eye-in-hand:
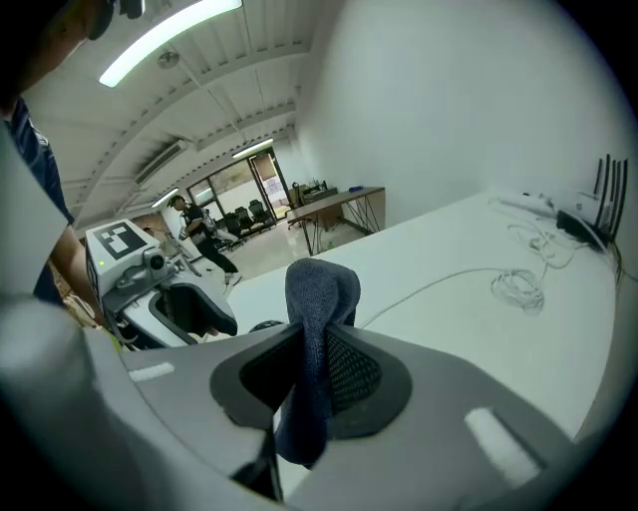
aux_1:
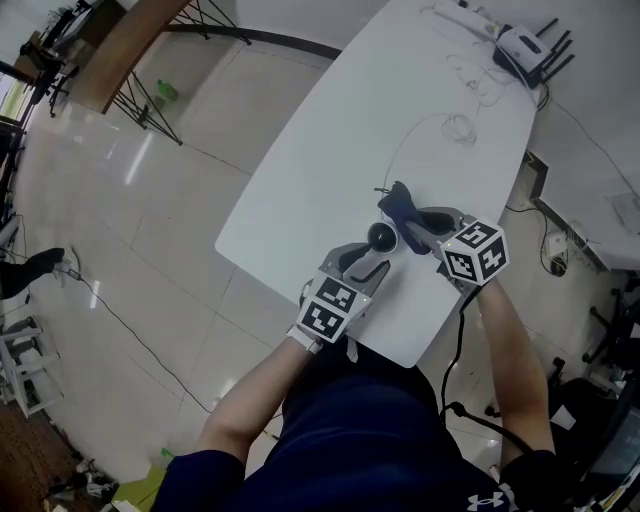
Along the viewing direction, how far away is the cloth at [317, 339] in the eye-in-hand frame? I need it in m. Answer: ~0.10 m
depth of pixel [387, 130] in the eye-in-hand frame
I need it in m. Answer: ~0.87 m
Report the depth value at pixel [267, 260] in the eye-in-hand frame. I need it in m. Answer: ~2.42 m
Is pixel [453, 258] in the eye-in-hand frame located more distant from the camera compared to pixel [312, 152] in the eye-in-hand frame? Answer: no
